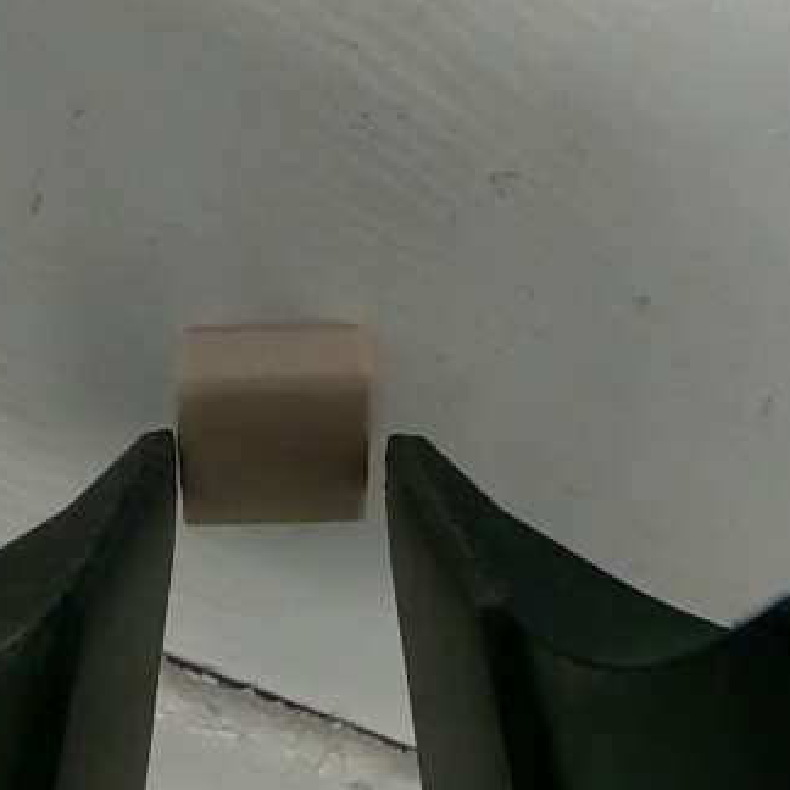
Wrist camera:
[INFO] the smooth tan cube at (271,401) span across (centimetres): 2.8
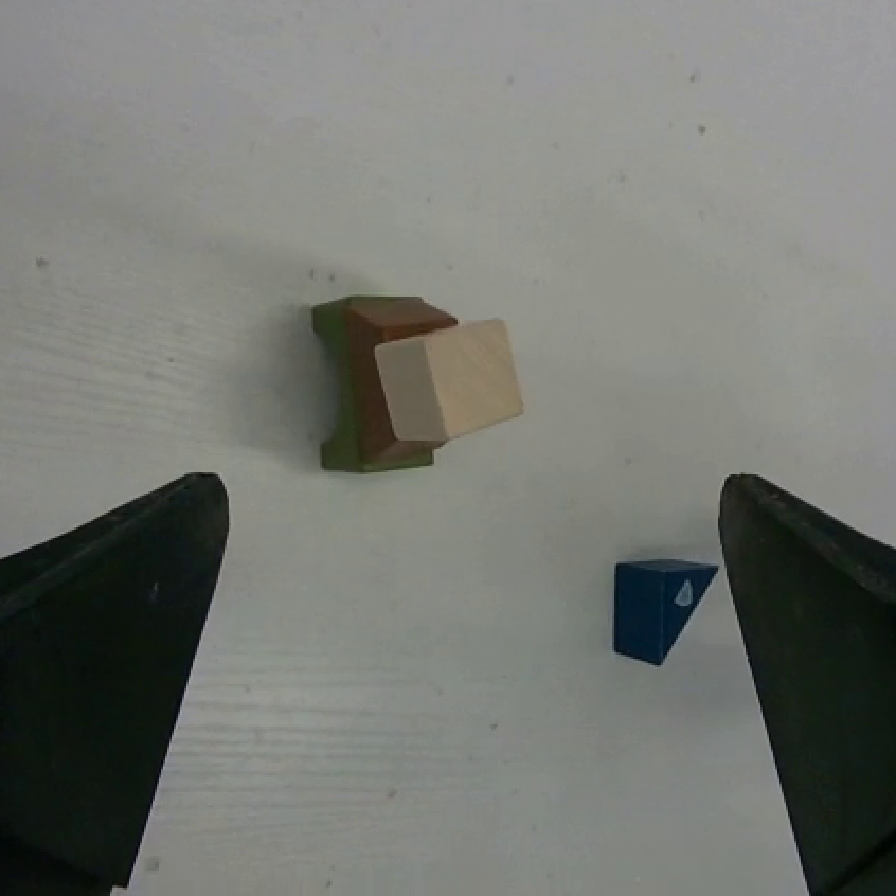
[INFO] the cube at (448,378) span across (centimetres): 3.9
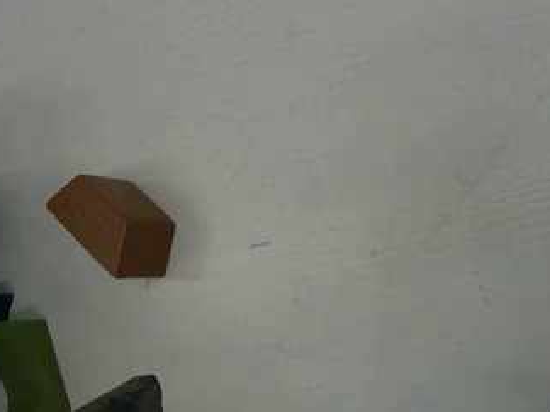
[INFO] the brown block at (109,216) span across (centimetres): 3.5
